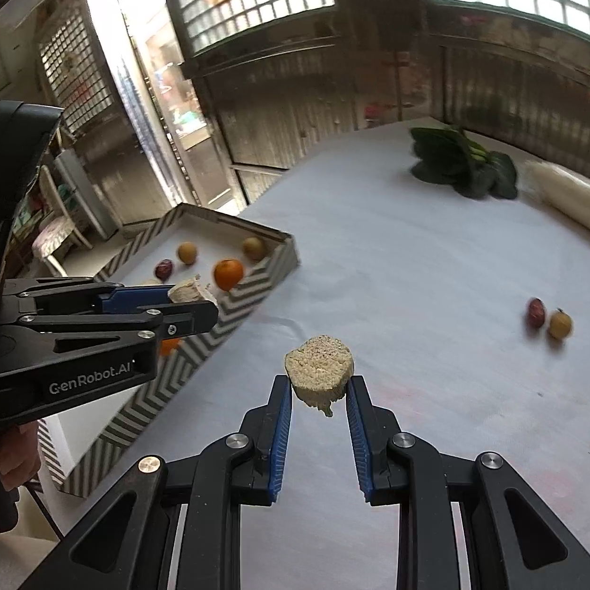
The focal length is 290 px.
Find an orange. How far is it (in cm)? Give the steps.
Position in the image: (228, 271)
Edges: (216, 283), (239, 261)
Span in pixels = sqrt((239 - 216)^2 + (283 - 261)^2) = 32 px
Real span: about 3.1 cm
Depth = focal length * real span / span in pixels = 290 * 3.1 / 32 = 28.1 cm
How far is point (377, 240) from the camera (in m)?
0.30
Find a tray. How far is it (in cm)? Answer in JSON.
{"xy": [81, 441], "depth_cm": 20.4}
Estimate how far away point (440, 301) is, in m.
0.23
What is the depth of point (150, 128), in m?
1.33
